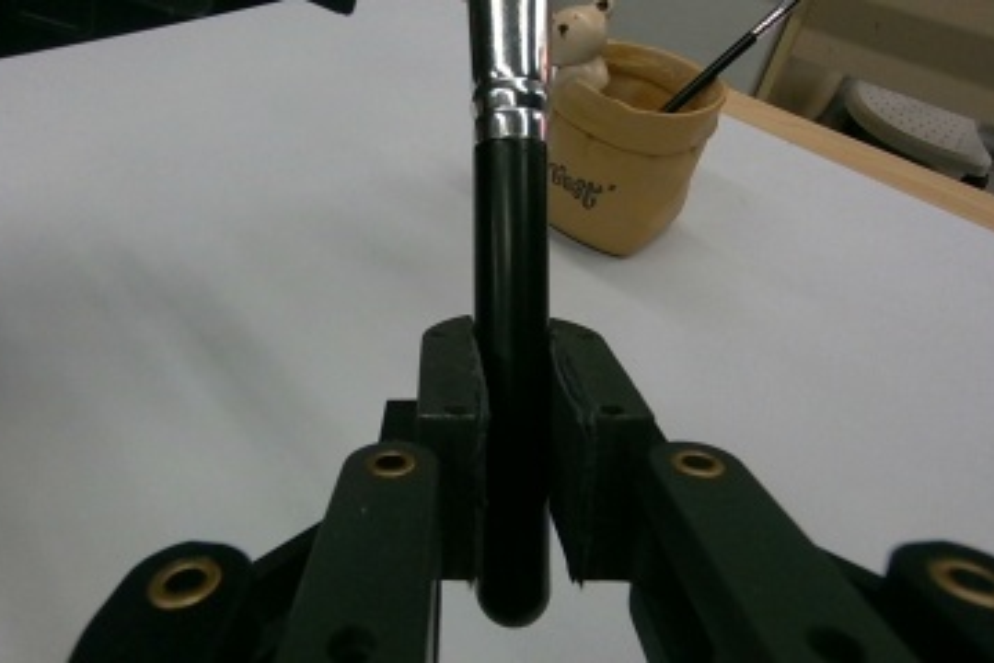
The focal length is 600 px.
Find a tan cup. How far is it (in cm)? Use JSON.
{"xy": [625, 147], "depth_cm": 26.1}
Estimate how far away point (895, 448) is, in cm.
23.1
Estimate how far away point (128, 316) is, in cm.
25.2
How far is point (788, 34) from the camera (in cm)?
128.3
